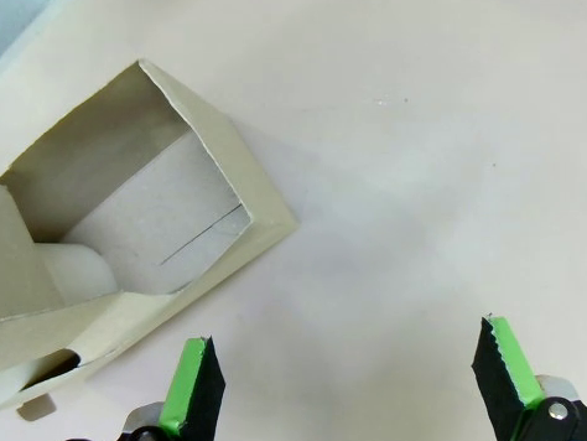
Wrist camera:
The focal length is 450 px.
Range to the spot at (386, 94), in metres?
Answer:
around 0.239 m
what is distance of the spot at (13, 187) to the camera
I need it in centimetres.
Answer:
around 19.2 cm
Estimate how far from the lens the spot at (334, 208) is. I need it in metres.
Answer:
around 0.241 m
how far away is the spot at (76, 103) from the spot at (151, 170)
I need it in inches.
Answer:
around 3.4 in
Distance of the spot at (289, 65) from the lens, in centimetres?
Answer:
around 25.3 cm
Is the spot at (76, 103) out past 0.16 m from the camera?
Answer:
yes
